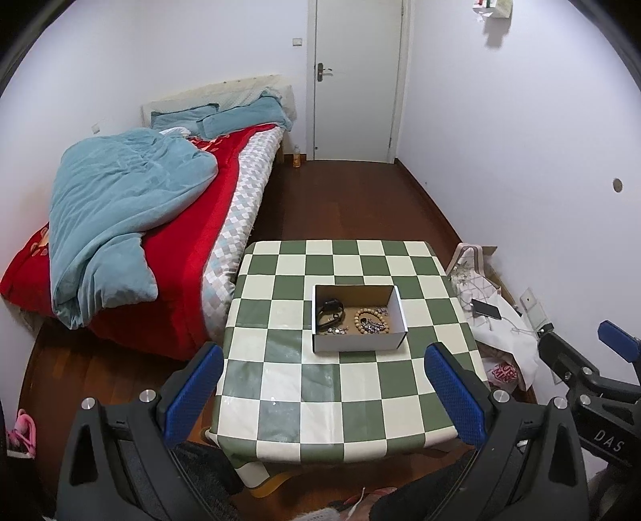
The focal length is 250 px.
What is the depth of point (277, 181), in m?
2.029
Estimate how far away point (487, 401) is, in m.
0.063
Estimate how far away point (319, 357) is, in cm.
47.5
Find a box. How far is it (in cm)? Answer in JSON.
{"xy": [355, 297], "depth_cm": 54.4}
